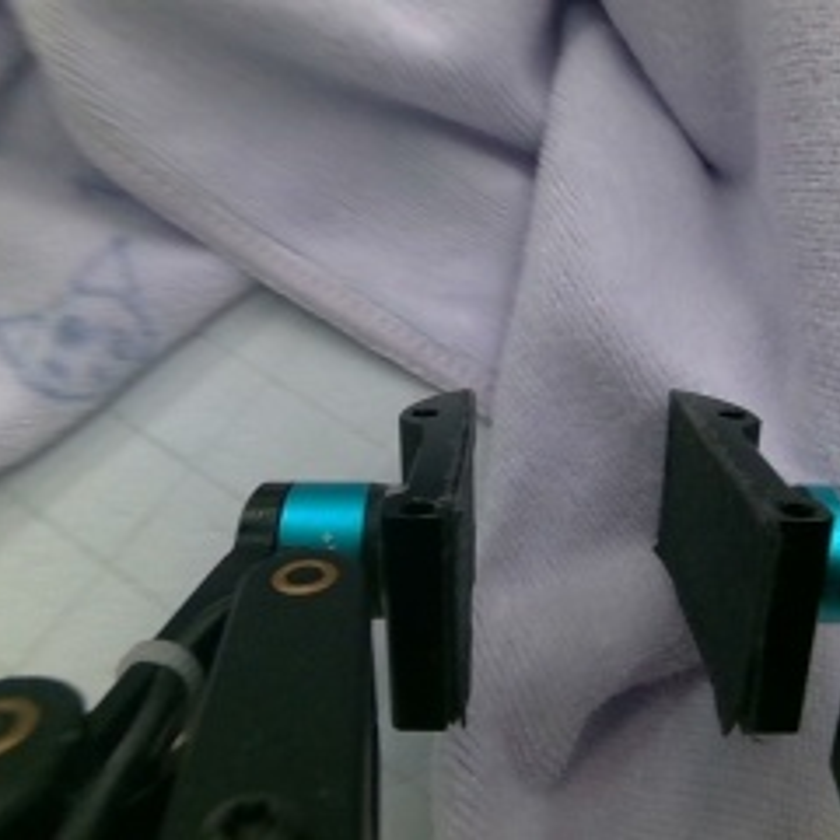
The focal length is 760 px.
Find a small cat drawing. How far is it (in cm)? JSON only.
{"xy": [78, 344], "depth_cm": 13.3}
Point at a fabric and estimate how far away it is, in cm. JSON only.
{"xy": [624, 201], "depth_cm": 11.5}
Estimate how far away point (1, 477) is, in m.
0.12
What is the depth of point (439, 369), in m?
0.13
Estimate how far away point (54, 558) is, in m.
0.12
